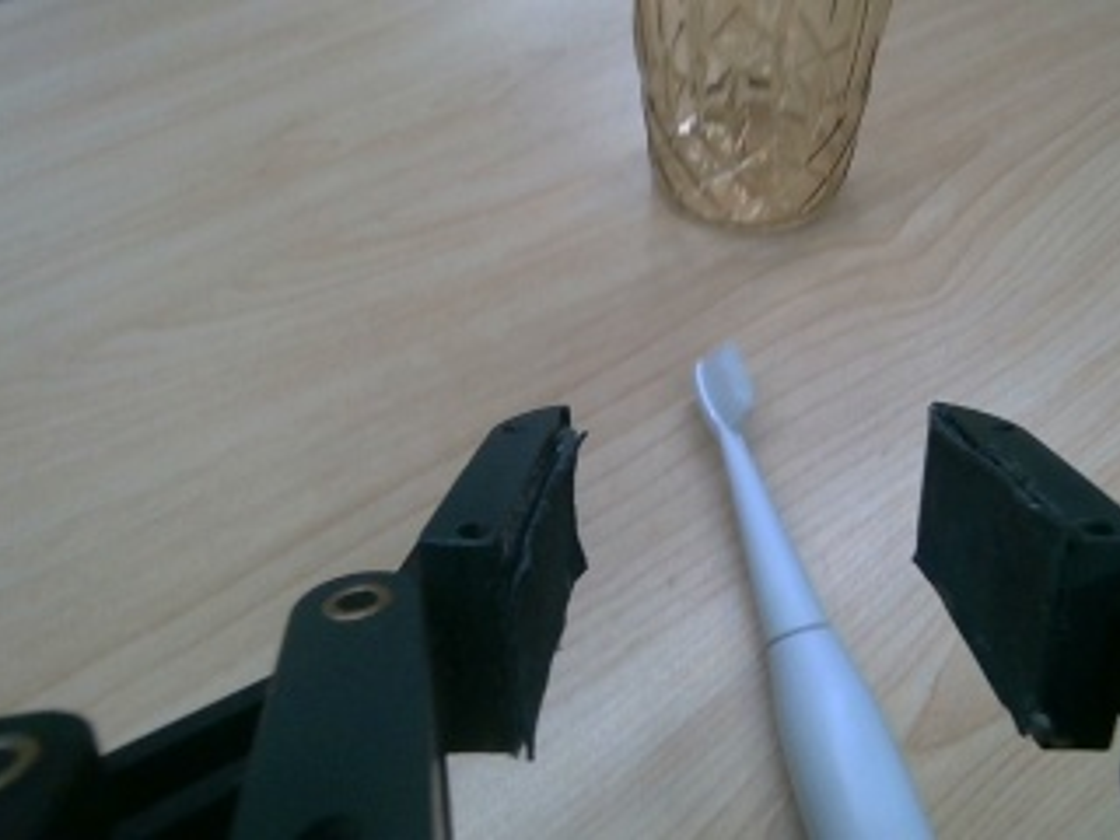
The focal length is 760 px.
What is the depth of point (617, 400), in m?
0.23
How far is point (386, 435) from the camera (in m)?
0.22
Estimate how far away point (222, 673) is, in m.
0.19
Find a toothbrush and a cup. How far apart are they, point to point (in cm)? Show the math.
Toothbrush: at (771, 561), depth ≈ 18.9 cm
Cup: at (757, 106), depth ≈ 21.5 cm
Difference across the image ≈ 12.4 cm
Depth difference = 21.5 − 18.9 = 2.6 cm
Straight-line distance = √(difference across the image² + depth difference²) = √(12.4² + 2.6²) = 12.7 cm
